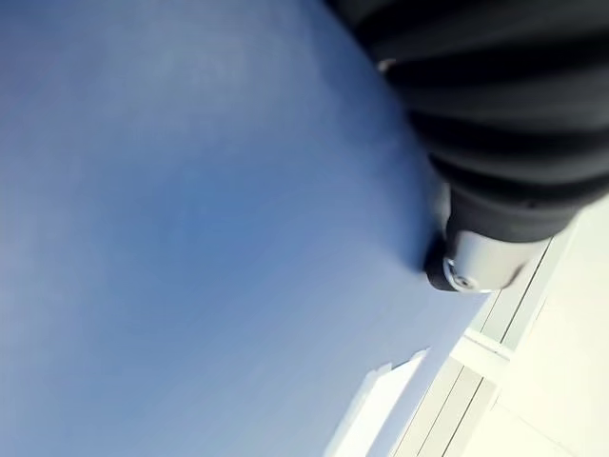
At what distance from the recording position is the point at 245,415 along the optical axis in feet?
0.23

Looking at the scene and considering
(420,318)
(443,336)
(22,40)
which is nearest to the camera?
(22,40)

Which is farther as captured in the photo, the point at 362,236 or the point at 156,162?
the point at 362,236

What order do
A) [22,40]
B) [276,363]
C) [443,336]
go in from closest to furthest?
[22,40], [276,363], [443,336]

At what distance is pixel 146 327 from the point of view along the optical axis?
1.78 inches

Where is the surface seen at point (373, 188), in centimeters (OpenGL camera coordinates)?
(1.4, 1.2, -6.9)

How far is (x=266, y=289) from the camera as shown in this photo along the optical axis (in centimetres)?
5.4

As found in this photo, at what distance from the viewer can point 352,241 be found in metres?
0.06

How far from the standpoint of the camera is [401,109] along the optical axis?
0.08 metres

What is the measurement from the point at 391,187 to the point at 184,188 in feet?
0.17

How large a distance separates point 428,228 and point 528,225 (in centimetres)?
3.0

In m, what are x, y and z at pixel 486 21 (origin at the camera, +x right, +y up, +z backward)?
(0.026, 0.033, -0.044)

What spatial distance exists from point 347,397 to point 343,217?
5.6 cm

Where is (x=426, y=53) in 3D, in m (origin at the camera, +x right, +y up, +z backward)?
(0.020, 0.033, -0.052)

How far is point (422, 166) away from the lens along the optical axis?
0.293 ft

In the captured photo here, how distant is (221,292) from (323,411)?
5.6cm

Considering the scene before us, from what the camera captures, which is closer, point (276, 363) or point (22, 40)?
point (22, 40)

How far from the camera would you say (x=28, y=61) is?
0.085 ft

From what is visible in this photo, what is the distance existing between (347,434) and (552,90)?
0.12 meters

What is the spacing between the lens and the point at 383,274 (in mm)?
73

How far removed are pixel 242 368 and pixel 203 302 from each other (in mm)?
17

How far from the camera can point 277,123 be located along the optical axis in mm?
48

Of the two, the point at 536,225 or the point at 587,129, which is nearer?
the point at 587,129
